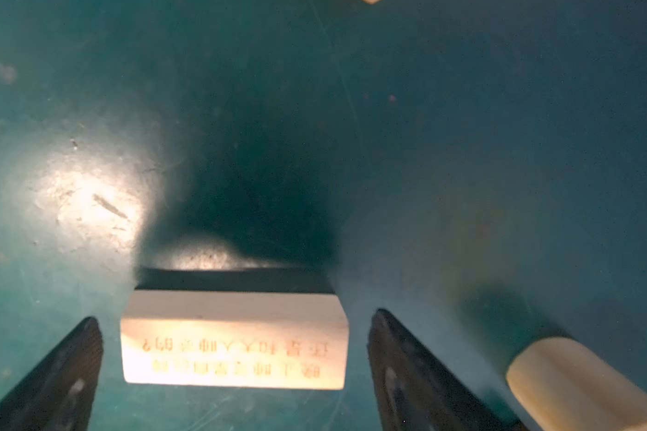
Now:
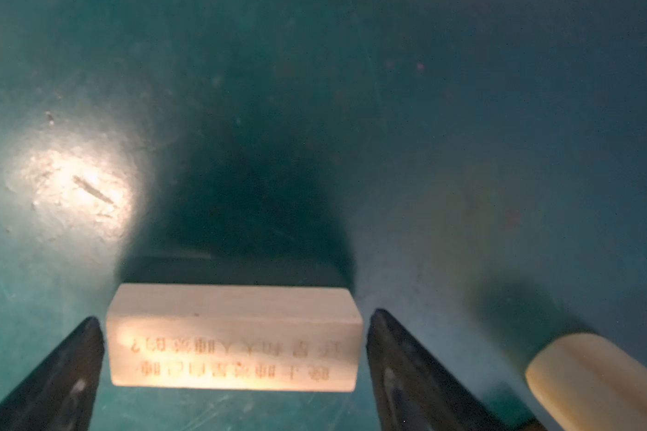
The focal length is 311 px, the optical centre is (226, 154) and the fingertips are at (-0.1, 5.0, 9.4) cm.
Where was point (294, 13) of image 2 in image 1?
[282, 54]
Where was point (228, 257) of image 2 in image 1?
[229, 266]
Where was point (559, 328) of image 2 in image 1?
[534, 332]
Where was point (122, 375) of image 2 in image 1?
[134, 373]
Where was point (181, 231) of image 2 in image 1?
[187, 243]
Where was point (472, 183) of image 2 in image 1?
[445, 199]
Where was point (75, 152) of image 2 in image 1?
[95, 173]
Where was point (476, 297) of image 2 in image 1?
[456, 303]
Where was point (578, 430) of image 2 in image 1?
[555, 430]
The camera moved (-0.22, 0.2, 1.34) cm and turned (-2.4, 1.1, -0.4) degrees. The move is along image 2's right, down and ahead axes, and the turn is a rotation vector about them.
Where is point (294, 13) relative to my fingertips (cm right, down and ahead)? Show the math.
In image 1: (282, 54)
Lens distortion: small
Corrected for the turn = (282, 54) rotated by (2.4, -1.1, 0.4) degrees = (277, 40)
Shift in y = 40 - 13 = 27 px
Pixels from centre = 40 - 154 = -114 px
Depth = (focal length * move down - pixels from centre * move ahead) / shift = (311 * 0.2 - (-114) * 1.34) / 27 = (62.2 - (-152.76)) / 27 = 214.96 / 27 = 8.0 cm
Right of the camera ≈ 1.7 cm
Down from the camera ≈ -3.4 cm
Offset = (right, down, depth) - fingertips = (1.7, -3.4, 8.0) - (-0.1, 5.0, 9.4) = (1.8, -8.4, -1.4) cm
Between the fingers? no
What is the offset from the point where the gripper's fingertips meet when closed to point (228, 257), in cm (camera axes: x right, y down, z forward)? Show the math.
In image 1: (229, 266)
Lens distortion: small
Corrected for the turn = (229, 266) rotated by (2.4, -1.1, 0.4) degrees = (222, 251)
Shift in x = 222 - 228 = -6 px, too small to triangulate
Estimated depth ≈ 10.1 cm
Right of the camera ≈ 0.0 cm
Down from the camera ≈ 3.1 cm
Offset = (right, down, depth) - fingertips = (0.0, 3.1, 10.1) - (-0.1, 5.0, 9.4) = (0.1, -1.9, 0.7) cm
Between the fingers? maybe
